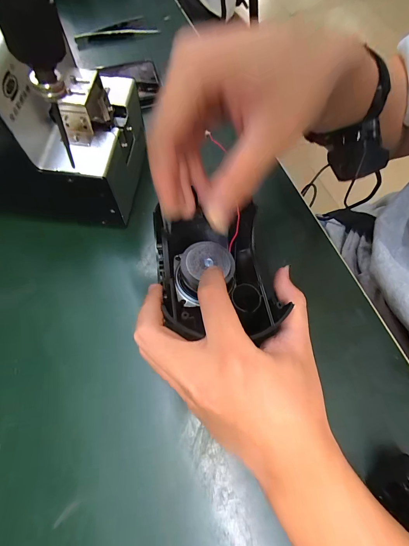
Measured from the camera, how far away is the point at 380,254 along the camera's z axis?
12.15 inches

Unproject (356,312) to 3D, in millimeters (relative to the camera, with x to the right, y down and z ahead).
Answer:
(141, 36, 257)

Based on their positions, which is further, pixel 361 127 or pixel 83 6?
pixel 83 6

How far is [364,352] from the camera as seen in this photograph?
245 mm

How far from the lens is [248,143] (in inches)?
6.22

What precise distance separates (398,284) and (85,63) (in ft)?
1.743

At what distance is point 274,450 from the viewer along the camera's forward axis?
154 mm

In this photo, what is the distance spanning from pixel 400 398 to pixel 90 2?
0.697 meters

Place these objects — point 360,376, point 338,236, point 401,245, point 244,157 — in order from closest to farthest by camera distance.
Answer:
point 244,157
point 360,376
point 401,245
point 338,236

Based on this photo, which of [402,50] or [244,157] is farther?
[402,50]

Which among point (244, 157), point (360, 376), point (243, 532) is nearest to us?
point (244, 157)

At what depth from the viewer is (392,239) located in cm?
32.4

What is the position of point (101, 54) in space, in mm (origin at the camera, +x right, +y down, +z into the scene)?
(-159, -337, 429)

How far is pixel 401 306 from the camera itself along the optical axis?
10.04 inches

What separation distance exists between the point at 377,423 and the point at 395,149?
0.993 feet

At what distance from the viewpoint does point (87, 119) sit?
228mm

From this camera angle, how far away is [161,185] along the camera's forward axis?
0.531 feet

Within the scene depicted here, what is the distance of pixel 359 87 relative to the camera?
227 millimetres

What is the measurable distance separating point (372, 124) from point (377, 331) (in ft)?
0.601

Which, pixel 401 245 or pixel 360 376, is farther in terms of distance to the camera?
pixel 401 245

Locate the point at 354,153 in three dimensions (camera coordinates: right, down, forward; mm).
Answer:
(131, -104, 243)

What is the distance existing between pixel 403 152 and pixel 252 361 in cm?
35.0

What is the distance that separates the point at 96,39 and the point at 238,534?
619mm
